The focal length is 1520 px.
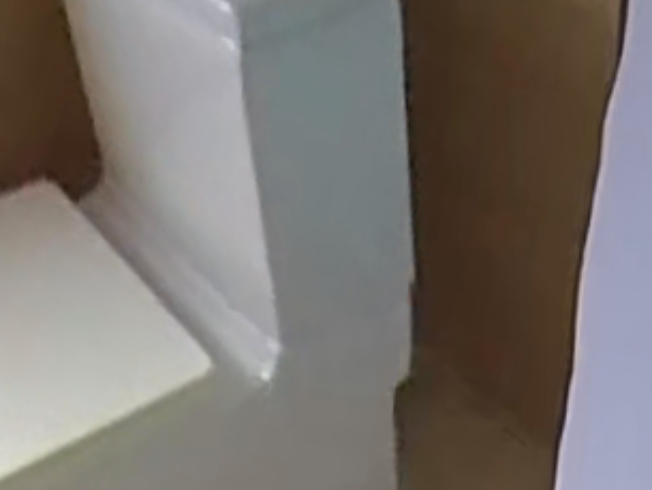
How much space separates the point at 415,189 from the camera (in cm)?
153.7

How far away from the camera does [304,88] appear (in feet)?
4.47

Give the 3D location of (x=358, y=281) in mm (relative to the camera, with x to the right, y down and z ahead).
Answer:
(33, 36, 1521)

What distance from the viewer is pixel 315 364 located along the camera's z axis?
151.5 cm

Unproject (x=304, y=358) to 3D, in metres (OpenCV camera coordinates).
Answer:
(-0.020, 0.112, 1.503)

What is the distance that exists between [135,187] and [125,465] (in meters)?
0.33

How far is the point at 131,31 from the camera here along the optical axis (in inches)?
56.88

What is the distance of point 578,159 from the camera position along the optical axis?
1.56 meters

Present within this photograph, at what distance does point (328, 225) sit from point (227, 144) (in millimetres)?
132

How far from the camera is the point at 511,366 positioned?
1.65m

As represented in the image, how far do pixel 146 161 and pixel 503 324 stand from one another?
0.42m

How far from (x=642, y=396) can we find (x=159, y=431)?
111.9 centimetres

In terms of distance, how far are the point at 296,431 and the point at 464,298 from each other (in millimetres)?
238

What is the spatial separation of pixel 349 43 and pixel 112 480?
46.1cm

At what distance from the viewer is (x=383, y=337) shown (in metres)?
1.59

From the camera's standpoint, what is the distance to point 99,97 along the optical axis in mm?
1597

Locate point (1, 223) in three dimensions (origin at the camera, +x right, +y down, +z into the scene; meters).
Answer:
(-0.340, -0.022, 1.619)

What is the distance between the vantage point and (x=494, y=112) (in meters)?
1.50
